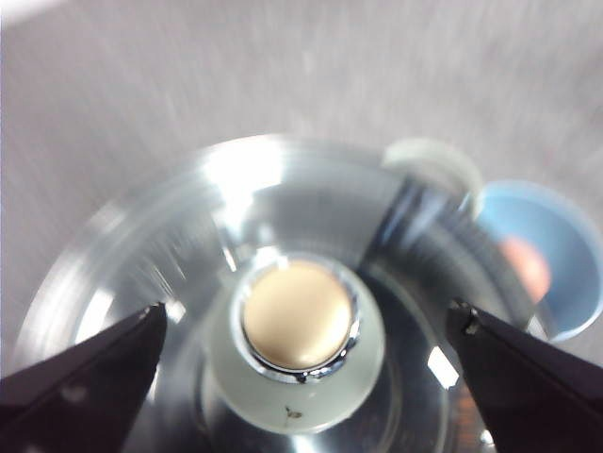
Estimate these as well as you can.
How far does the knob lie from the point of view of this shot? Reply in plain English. Looks like 5.9 inches.
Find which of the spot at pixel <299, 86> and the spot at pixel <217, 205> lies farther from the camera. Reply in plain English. The spot at pixel <299, 86>.
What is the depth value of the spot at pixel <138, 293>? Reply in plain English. It's about 9.1 inches away.
